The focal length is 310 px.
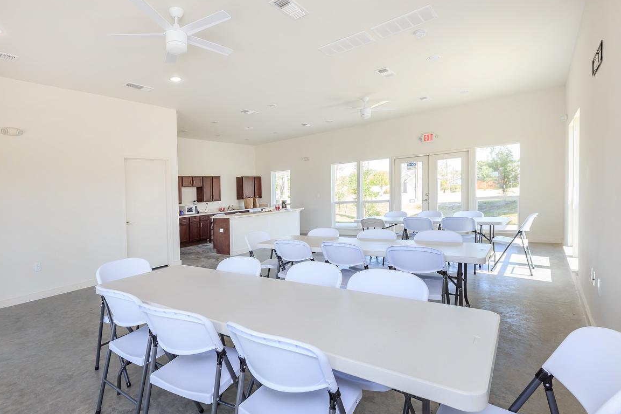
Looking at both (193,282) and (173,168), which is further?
(173,168)

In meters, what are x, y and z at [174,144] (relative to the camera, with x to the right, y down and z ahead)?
(-2.75, -1.26, 6.18)

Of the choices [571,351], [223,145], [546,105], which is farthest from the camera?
[223,145]

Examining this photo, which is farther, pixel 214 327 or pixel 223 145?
pixel 223 145

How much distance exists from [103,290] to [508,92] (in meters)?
7.83

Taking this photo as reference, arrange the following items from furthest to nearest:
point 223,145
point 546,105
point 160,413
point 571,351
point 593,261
point 223,145
point 546,105
point 593,261
point 160,413
point 571,351

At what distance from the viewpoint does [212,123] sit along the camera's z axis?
7.84m

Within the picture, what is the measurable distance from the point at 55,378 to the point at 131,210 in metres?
3.74

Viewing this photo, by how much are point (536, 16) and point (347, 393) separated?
4548mm

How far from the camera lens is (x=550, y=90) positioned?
21.2 ft

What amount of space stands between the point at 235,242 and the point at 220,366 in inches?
233

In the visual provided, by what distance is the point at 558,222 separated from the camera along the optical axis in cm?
660

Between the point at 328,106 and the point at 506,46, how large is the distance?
11.2 feet

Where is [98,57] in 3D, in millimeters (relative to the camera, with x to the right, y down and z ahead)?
(-2713, -1908, 3900)

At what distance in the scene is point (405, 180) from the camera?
842 cm

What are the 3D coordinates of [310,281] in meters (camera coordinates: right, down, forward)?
(0.00, 0.54, 2.23)

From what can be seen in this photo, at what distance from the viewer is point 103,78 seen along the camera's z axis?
4.55 m

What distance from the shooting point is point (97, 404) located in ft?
6.66

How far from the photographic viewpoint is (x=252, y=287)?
6.90 ft

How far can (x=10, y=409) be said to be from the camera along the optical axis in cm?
208

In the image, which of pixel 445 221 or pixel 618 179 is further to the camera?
pixel 445 221

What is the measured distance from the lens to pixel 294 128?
354 inches

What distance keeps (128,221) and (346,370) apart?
5.72 meters
